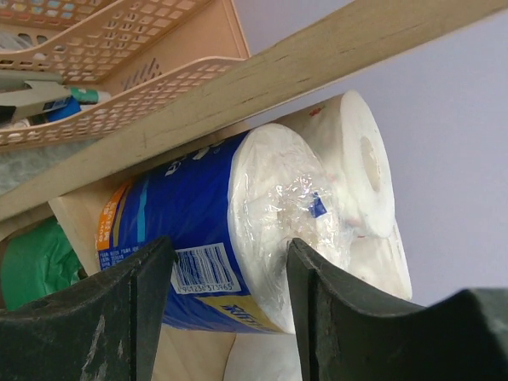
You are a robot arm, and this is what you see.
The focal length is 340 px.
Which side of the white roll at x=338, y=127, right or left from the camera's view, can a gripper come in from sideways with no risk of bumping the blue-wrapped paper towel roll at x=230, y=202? Right.
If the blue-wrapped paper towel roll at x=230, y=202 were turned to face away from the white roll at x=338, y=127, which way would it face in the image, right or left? Left.
